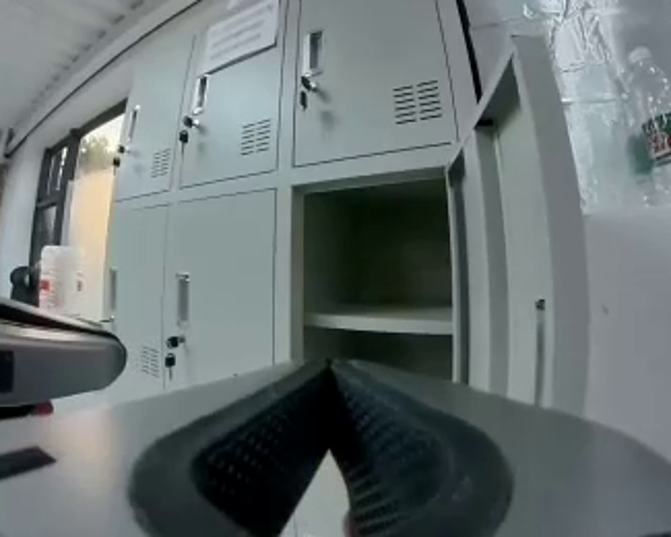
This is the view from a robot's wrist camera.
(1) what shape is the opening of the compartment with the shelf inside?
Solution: roughly rectangular
(2) From the camera, how far is the point at (349, 131)? Round it.
Solution: ~43 centimeters
(3) What depth would a depth sensor at the camera report for the point at (65, 277)? Round it.
Solution: ~143 centimeters
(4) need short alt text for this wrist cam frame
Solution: Gripper facing grey lockers, one open
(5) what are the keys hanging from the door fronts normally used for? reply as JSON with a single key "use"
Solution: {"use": "locking and unlocking the doors"}
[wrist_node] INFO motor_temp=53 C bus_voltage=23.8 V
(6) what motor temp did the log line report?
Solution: 53 C
